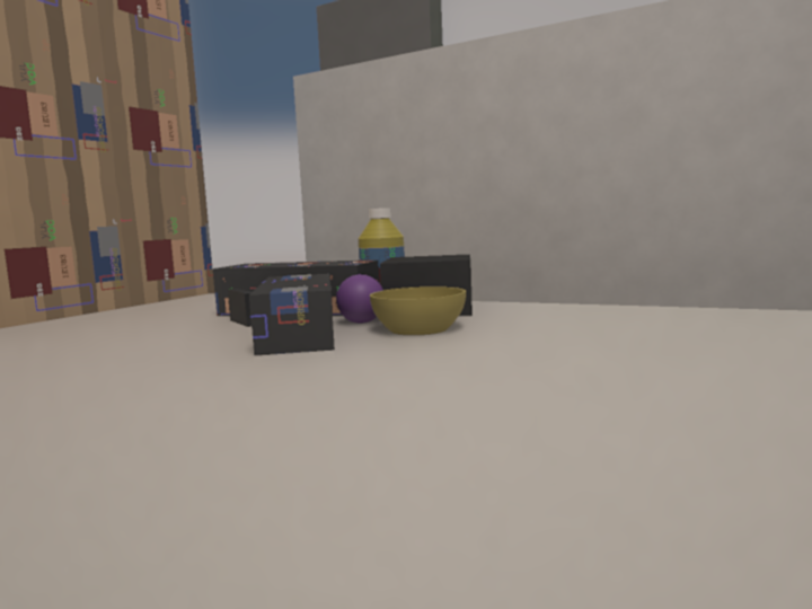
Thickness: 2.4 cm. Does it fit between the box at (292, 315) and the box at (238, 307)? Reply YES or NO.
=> NO
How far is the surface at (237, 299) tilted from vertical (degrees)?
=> approximately 0 deg
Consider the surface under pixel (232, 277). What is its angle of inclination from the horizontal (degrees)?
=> approximately 90 deg
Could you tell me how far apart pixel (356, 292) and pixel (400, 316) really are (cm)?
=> approximately 9.1 cm
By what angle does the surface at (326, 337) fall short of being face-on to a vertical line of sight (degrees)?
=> approximately 90 deg
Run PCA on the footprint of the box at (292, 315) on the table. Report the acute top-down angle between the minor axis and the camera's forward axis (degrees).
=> approximately 82 deg
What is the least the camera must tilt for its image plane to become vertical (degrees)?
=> approximately 8 deg
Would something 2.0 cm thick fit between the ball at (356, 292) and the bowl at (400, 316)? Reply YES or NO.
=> NO
